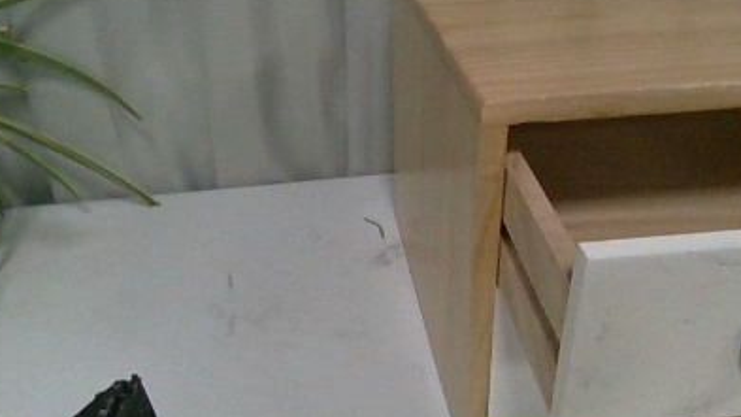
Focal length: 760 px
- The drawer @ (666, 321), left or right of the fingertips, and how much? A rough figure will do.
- 0.09 m to the right
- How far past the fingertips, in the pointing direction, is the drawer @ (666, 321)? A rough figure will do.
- 0.11 m
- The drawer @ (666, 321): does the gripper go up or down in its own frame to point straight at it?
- down
